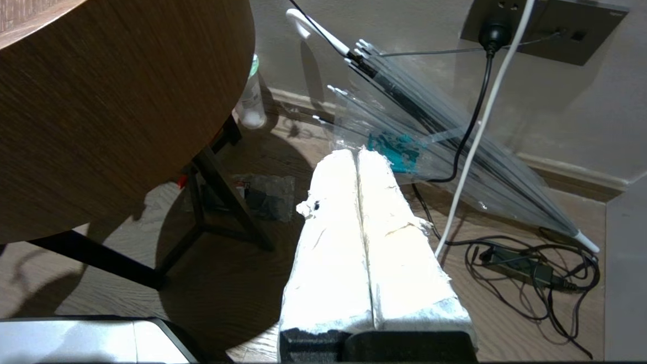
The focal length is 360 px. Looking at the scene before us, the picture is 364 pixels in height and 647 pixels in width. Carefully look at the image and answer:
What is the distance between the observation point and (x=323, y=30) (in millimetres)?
591

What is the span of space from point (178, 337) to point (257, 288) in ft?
0.817

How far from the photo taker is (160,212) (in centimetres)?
77.0

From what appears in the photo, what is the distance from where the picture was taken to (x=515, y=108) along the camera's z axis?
61.6 centimetres

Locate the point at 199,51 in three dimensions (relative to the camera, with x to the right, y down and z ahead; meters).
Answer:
(-0.089, -0.093, 0.253)

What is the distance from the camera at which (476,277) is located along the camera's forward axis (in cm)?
68.2

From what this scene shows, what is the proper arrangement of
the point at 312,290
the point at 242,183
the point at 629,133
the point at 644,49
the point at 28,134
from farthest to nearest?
the point at 242,183, the point at 629,133, the point at 644,49, the point at 28,134, the point at 312,290

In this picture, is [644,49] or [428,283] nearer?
[428,283]

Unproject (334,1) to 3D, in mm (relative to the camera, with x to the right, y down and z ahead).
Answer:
(16, -276, 542)

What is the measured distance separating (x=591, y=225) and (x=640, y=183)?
4.54 inches

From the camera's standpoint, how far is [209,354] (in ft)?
2.109

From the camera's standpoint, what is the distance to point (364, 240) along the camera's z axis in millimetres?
87

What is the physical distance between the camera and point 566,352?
0.628 meters

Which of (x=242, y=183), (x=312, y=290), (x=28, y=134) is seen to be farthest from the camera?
(x=242, y=183)

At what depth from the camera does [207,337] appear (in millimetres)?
651

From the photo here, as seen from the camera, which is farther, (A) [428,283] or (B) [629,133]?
(B) [629,133]

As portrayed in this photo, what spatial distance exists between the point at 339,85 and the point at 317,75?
5.1 cm

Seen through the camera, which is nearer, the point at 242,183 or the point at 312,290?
the point at 312,290

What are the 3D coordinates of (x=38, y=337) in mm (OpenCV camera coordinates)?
(-348, 190, 427)

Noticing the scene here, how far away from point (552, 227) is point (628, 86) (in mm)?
286

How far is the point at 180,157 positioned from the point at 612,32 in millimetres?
535

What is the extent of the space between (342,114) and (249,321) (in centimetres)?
43.1

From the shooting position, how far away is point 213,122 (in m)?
0.311
